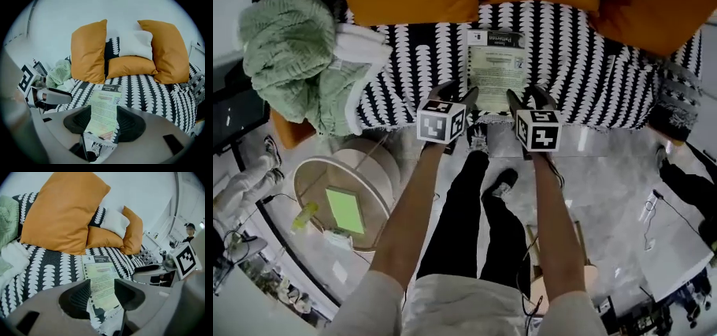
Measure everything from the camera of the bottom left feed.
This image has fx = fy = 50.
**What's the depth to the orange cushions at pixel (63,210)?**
13.7 cm

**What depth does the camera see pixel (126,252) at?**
52.2 cm

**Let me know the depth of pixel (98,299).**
17.3 cm

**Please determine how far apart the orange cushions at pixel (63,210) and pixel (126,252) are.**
56.4 cm

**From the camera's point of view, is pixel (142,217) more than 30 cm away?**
Yes

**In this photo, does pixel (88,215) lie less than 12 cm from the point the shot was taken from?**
No

